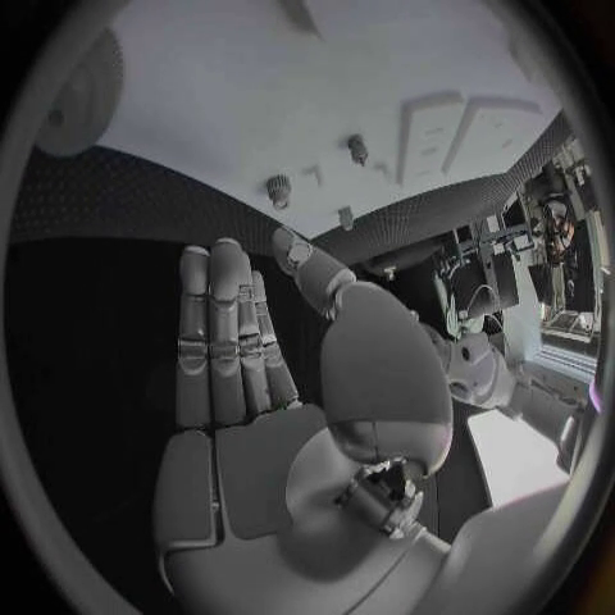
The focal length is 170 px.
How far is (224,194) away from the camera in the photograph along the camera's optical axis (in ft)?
0.47

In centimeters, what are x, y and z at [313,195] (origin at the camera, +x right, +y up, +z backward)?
(1.2, 10.3, -18.3)

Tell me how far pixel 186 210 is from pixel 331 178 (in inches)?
5.96

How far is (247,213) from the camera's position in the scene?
0.611ft

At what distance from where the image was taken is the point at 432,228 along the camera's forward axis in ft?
1.38

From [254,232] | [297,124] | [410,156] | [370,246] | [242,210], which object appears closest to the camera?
[297,124]

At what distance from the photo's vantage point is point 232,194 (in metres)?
0.14

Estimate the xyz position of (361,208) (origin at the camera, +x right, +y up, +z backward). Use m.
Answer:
(0.091, 0.121, -0.239)

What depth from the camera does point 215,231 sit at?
0.650 ft

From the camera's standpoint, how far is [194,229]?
0.18 meters

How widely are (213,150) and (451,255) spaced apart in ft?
4.74

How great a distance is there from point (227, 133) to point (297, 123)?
0.05 m

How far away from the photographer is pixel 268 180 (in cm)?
14.1

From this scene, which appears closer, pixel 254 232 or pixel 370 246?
pixel 254 232

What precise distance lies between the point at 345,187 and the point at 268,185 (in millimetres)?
92

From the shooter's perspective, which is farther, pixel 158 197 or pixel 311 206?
pixel 311 206

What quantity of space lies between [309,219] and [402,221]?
23.5 cm

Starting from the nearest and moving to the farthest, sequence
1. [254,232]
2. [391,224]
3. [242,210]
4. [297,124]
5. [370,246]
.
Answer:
[297,124], [242,210], [254,232], [391,224], [370,246]

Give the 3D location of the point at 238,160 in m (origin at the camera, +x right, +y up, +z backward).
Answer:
(-0.049, 0.090, -0.109)

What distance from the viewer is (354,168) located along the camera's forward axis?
0.491 feet

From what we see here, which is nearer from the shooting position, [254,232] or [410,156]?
[410,156]

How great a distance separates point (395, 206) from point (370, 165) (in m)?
0.14

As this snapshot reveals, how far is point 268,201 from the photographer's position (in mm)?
173
